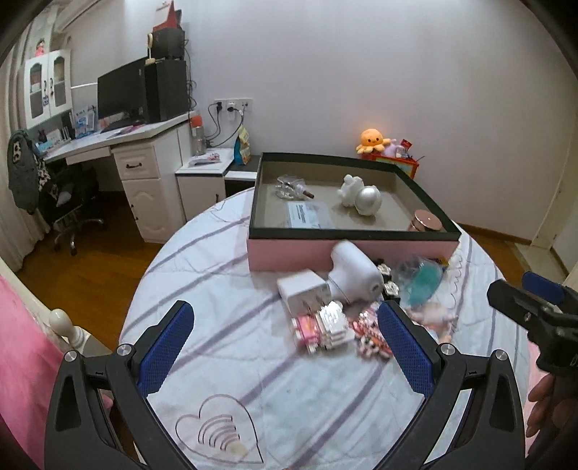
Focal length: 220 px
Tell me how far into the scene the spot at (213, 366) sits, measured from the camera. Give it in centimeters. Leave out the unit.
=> 16.0
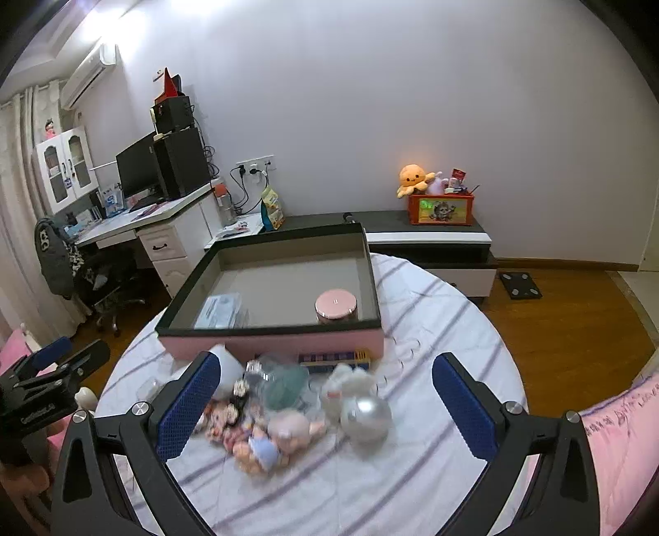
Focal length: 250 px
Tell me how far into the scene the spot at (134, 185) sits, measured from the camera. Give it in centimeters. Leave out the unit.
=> 133.6
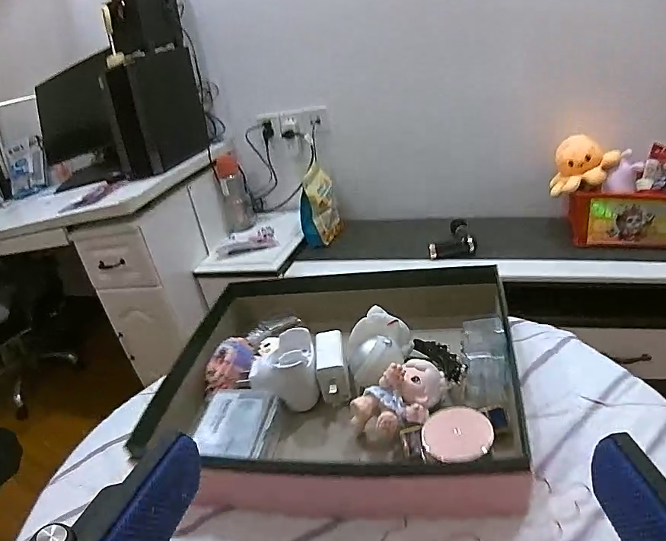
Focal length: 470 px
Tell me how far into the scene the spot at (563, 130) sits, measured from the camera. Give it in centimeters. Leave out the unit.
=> 121.8
